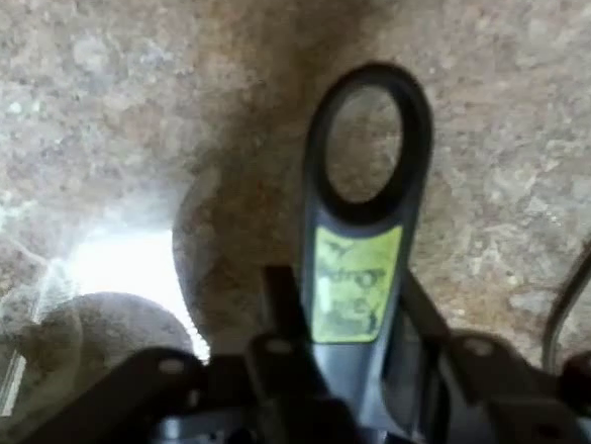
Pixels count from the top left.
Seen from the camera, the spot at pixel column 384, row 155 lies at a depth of 22.6 centimetres.
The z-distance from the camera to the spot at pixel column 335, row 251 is 14.6 centimetres.
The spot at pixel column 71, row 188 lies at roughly 21.8 centimetres from the camera.
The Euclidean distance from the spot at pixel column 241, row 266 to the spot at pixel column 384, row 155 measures 5.6 centimetres.
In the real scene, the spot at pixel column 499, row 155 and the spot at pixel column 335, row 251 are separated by 10.3 centimetres, point to point.
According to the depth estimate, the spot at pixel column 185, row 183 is 22.2 centimetres from the camera.
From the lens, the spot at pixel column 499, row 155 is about 23.1 centimetres away.
